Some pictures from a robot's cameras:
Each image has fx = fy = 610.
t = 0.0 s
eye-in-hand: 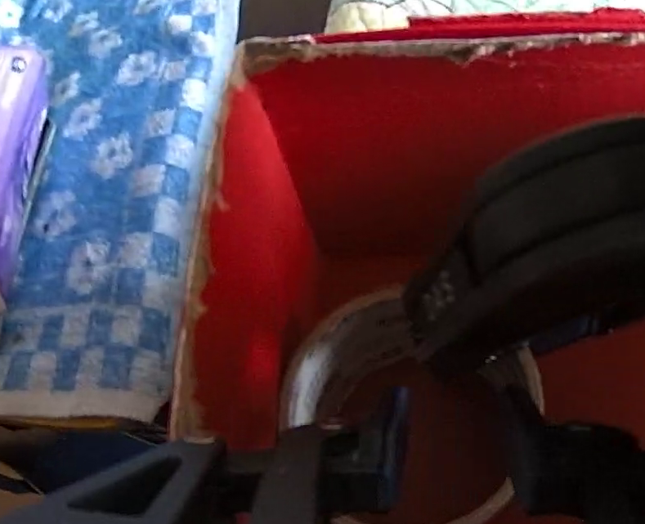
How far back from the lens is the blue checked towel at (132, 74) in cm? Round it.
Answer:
39
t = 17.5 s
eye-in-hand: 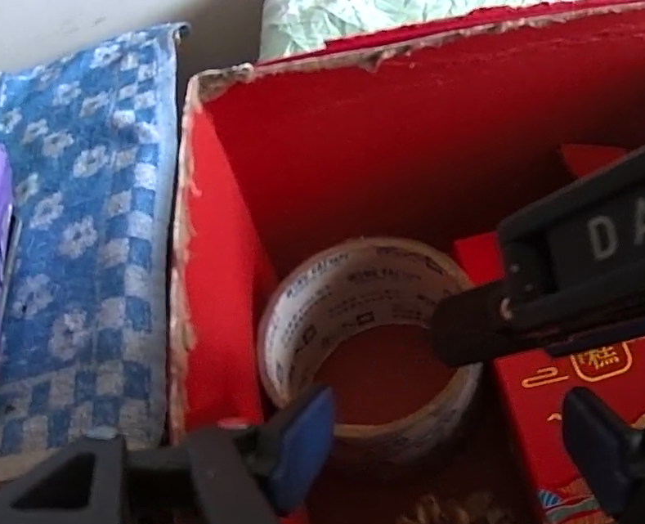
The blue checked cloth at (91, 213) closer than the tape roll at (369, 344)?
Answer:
No.
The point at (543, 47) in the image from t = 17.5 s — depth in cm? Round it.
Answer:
20
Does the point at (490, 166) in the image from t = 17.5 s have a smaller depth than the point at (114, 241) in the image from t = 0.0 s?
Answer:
Yes.
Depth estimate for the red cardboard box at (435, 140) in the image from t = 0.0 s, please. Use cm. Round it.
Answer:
19
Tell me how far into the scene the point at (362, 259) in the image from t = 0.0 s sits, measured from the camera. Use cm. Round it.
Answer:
26
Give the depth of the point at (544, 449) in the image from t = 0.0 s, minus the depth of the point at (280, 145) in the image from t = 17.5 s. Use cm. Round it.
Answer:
-14
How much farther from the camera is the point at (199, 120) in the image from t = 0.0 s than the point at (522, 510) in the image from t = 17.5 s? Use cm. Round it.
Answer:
16
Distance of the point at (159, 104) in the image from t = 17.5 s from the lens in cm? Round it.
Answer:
45
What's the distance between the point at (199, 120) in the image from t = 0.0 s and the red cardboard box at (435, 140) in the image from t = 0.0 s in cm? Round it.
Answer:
21
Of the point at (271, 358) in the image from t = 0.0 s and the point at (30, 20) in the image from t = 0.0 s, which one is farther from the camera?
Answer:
point at (30, 20) in the image from t = 0.0 s
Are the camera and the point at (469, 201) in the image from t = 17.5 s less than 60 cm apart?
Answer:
Yes.
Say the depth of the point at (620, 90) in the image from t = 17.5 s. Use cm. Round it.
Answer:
22
